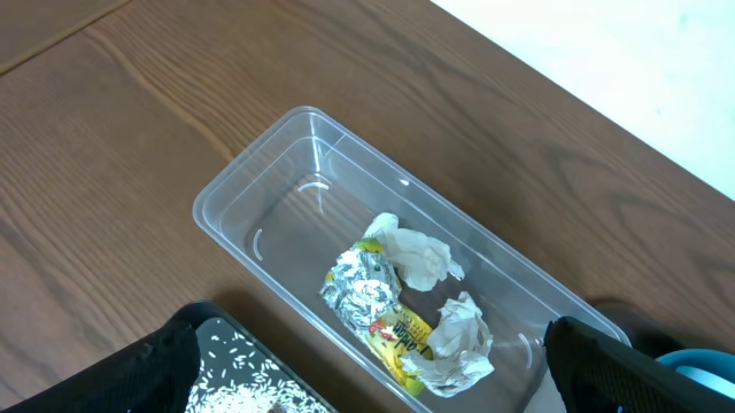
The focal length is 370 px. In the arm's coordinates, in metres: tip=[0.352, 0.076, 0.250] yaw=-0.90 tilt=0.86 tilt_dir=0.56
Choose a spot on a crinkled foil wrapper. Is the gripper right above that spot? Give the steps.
Crinkled foil wrapper: pixel (361, 290)
Where the gripper would land: (331, 356)
Gap right in the picture: about 0.021 m
Gap up in the picture: about 0.051 m
Picture right, in the arm's axes = (cos(yaw), sin(yaw)) = (cos(-0.90), sin(-0.90)) = (0.622, -0.783)
Picture up, in the arm's axes = (-sin(yaw), cos(yaw)) = (0.783, 0.622)
Move = gap right * picture right + gap up * picture up = 0.021 * (0.622, -0.783) + 0.051 * (0.783, 0.622) = (0.053, 0.015) m
Goal = tip + move = (0.352, 0.076) + (0.053, 0.015) = (0.405, 0.091) m
Distance to move = sqrt(0.053^2 + 0.015^2) = 0.055 m
Lined up (within 0.02 m)? 0.055 >= 0.02, so no
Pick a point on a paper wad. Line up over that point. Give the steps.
Paper wad: pixel (461, 340)
Where the gripper would land: (331, 356)
Gap right in the picture: about 0.108 m
Gap up in the picture: about 0.012 m
Picture right, in the arm's axes = (cos(yaw), sin(yaw)) = (cos(-0.90), sin(-0.90)) = (0.622, -0.783)
Picture up, in the arm's axes = (-sin(yaw), cos(yaw)) = (0.783, 0.622)
Move = gap right * picture right + gap up * picture up = 0.108 * (0.622, -0.783) + 0.012 * (0.783, 0.622) = (0.077, -0.077) m
Goal = tip + move = (0.352, 0.076) + (0.077, -0.077) = (0.429, -0.001) m
Distance to move = sqrt(0.077^2 + (-0.077)^2) = 0.109 m
Lined up before the move (within 0.02 m)? 0.109 >= 0.02, so no
